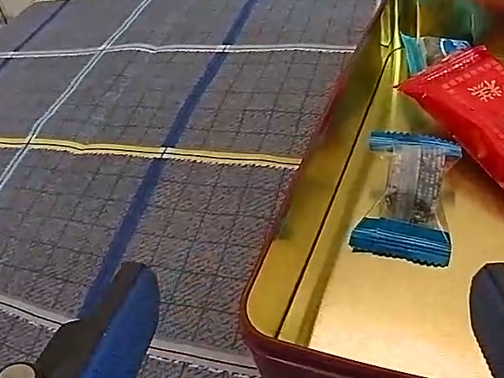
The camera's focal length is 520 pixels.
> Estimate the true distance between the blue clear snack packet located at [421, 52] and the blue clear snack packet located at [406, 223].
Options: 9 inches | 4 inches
4 inches
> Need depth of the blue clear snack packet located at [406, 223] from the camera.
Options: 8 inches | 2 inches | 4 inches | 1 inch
8 inches
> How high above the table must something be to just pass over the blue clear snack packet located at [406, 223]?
1 inch.
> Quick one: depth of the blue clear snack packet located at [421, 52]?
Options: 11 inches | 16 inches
11 inches
